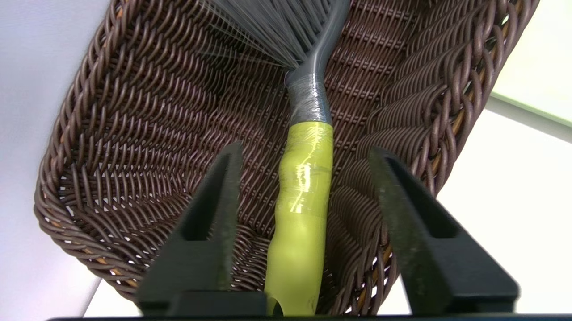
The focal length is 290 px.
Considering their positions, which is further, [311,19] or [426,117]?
[311,19]

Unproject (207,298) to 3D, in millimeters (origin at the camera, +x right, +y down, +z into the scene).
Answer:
(-17, 30, 64)

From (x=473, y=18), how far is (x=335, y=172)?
0.432 ft

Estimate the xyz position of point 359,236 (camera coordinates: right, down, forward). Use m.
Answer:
(0.037, 0.037, 0.144)

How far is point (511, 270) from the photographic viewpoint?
7.84 inches

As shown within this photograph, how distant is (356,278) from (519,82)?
19.0cm

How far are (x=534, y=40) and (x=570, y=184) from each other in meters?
0.104

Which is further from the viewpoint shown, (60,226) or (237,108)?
(237,108)

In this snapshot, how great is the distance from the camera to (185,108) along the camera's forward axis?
0.228 metres

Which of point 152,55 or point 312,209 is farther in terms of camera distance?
point 152,55

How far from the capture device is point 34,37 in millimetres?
143

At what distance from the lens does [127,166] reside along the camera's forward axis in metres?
0.205

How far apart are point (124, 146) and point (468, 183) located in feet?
0.814

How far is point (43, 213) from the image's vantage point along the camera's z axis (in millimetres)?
162

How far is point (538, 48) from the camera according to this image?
0.668 feet

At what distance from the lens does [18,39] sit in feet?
0.454

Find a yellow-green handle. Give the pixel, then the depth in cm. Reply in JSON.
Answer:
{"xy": [302, 210], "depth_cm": 14.8}

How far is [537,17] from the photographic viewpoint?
0.674ft
